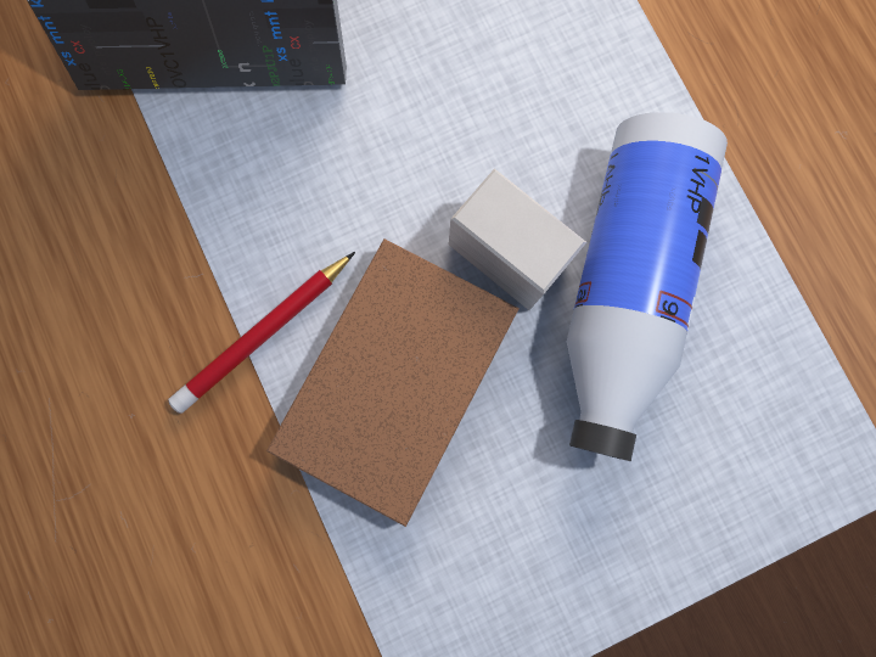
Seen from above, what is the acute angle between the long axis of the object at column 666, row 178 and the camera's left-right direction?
approx. 75°
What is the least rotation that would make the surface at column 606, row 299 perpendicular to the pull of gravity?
approx. 40°
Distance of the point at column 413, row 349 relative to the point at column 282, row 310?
approx. 2.9 inches
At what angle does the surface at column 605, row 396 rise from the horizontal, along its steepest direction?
approx. 34°
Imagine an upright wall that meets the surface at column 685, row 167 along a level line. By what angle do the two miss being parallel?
approx. 83°
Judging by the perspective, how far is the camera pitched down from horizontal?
approx. 82°
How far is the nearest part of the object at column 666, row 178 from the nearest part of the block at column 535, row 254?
approx. 0.2 inches
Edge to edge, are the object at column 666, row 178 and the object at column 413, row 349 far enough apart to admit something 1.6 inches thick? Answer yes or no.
no
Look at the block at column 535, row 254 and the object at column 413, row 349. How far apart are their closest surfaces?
approx. 0.3 inches
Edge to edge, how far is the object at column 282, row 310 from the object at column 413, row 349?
approx. 0.5 inches
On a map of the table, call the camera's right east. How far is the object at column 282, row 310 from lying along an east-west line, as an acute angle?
approx. 42°
